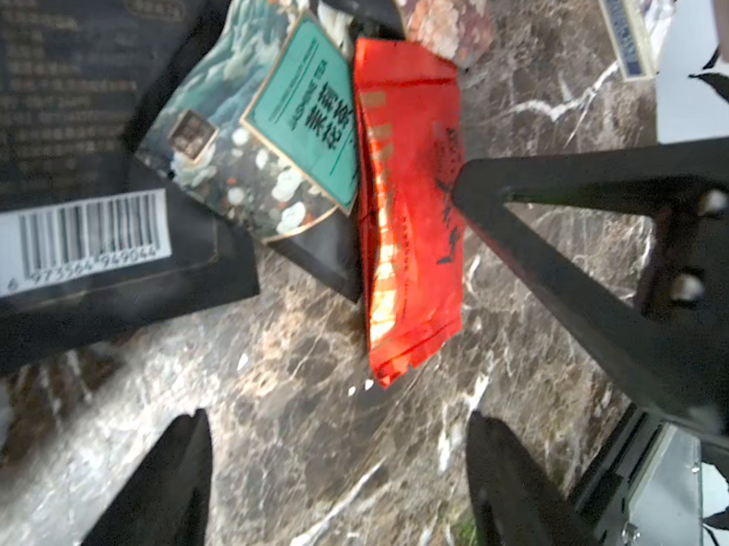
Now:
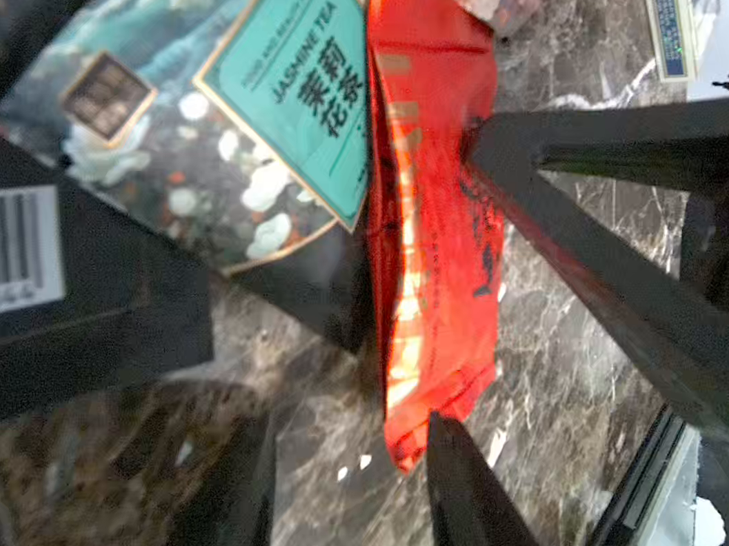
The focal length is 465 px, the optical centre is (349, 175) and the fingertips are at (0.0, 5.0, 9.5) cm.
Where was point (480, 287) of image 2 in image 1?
[443, 257]
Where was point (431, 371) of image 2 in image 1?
[403, 317]
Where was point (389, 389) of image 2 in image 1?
[372, 328]
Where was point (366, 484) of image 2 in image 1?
[371, 402]
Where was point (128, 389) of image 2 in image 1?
[209, 314]
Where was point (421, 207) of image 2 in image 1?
[393, 199]
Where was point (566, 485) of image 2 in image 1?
[551, 429]
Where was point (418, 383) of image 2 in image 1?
[394, 325]
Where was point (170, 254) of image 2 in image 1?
[230, 229]
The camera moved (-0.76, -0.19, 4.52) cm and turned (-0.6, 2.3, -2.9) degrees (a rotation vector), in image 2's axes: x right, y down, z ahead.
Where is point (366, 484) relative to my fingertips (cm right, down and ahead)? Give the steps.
In image 1: (371, 402)
Lens distortion: small
Without the rotation = (371, 402) rotated by (0.6, -2.3, 2.9) degrees = (341, 396)
Shift in y = 396 - 484 = -88 px
Pixels from centre = 396 - 175 = 221 px
Depth = (focal length * move down - pixels from centre * move ahead) / shift = (465 * (-0.19) - 221 * 4.52) / (-88) = (-88.35 - 998.92) / (-88) = -1087.27 / (-88) = 12.4 cm
Right of the camera: about 0.5 cm
Down from the camera: about 7.8 cm
Offset = (right, down, depth) - fingertips = (0.5, 7.8, 12.4) - (0.0, 5.0, 9.5) = (0.5, 2.8, 2.9) cm
Would closing now pinch that exact spot? no
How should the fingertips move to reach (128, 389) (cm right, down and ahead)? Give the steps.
In image 1: (209, 314)
Lens distortion: small
Without the rotation = (209, 314) rotated by (0.6, -2.3, 2.9) degrees = (182, 303)
Shift in y = 303 - 389 = -86 px
Pixels from centre = 303 - 175 = 128 px
Depth = (focal length * move down - pixels from centre * move ahead) / shift = (465 * (-0.19) - 128 * 4.52) / (-86) = (-88.35 - 578.56) / (-86) = -666.91 / (-86) = 7.8 cm
Right of the camera: about -3.7 cm
Down from the camera: about 3.3 cm
Offset = (right, down, depth) - fingertips = (-3.7, 3.3, 7.8) - (0.0, 5.0, 9.5) = (-3.7, -1.7, -1.7) cm
Would closing now pinch that exact spot? no
